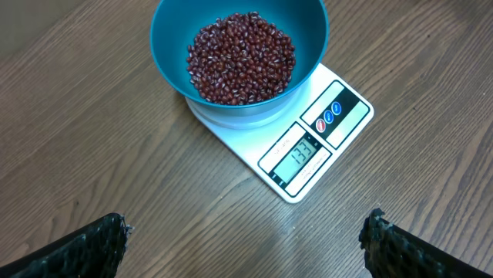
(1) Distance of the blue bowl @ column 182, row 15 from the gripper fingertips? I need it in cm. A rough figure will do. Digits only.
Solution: 25
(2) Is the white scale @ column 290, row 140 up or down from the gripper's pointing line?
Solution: down
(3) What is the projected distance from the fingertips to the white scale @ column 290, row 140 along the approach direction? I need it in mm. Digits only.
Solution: 182
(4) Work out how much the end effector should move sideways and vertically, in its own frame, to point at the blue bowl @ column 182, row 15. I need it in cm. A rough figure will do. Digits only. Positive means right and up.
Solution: -7, 7
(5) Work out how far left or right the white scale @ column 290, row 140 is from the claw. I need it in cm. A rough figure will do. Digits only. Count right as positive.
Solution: 5
